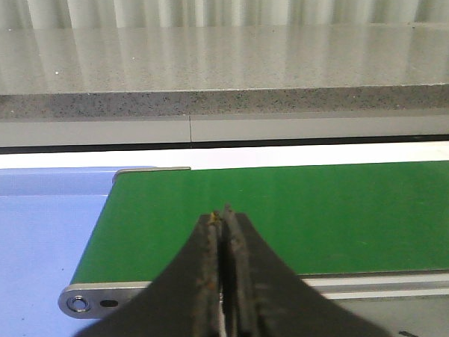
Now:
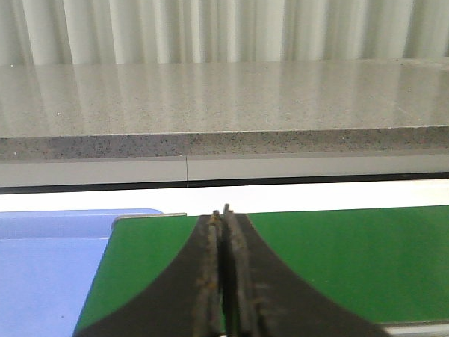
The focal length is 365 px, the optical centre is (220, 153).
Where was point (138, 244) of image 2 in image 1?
[140, 196]
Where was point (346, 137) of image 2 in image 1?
[357, 96]
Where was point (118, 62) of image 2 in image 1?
[119, 26]
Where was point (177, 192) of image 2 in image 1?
[180, 153]
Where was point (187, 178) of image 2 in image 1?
[191, 139]
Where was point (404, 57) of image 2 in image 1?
[416, 21]
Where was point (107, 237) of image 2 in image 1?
[107, 192]
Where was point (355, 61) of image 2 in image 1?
[365, 25]
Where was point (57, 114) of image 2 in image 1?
[56, 73]
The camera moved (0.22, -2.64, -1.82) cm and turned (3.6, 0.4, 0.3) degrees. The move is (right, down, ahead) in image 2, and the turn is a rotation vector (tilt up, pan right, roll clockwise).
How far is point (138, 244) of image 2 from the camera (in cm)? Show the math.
Match in image 1: (140, 196)
Lens distortion: small
Without the rotation = (140, 196) rotated by (-3.6, -0.4, -0.3) degrees = (137, 220)
Disparity in y = 220 - 244 = -24 px
Pixels from centre = 220 - 153 = 67 px
Depth = (focal length · move down - pixels from centre · move ahead) / disparity = (365 · (-2.64) - 67 · (-1.82)) / (-24) = (-963.6 - (-121.94)) / (-24) = -841.66 / (-24) = 35.1 cm
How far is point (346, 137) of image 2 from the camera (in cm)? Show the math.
Match in image 1: (357, 96)
Lens distortion: small
Without the rotation = (357, 96) rotated by (-3.6, -0.4, -0.3) degrees = (353, 119)
Disparity in y = 119 - 137 = -18 px
Pixels from centre = 119 - 153 = -34 px
Depth = (focal length · move down - pixels from centre · move ahead) / disparity = (365 · (-2.64) - (-34) · (-1.82)) / (-18) = (-963.6 - 61.88) / (-18) = -1025.48 / (-18) = 57.0 cm
